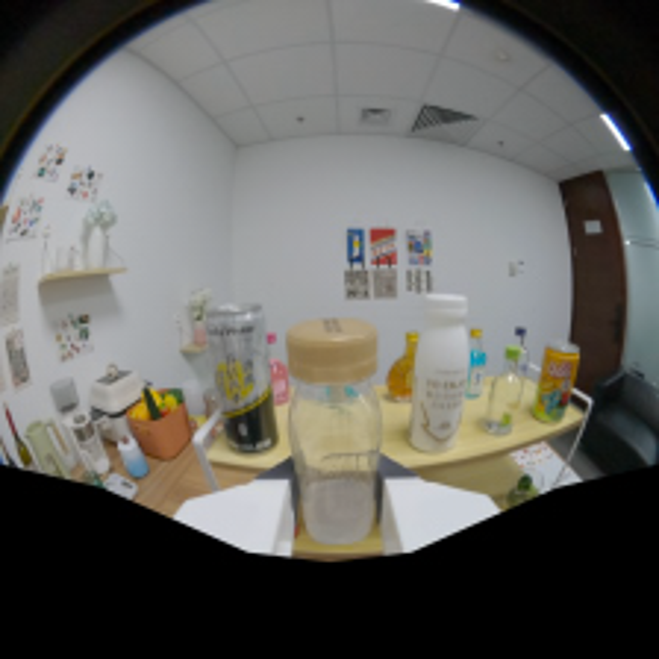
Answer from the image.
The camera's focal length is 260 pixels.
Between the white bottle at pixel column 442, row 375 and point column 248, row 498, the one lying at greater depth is the white bottle at pixel column 442, row 375.
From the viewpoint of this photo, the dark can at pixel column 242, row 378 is 21cm away.
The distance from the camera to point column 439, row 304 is 20cm.
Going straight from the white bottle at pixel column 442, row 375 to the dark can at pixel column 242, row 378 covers 17cm.
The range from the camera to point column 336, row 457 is 9cm.
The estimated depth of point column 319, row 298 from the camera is 204cm.
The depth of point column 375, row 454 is 10cm.
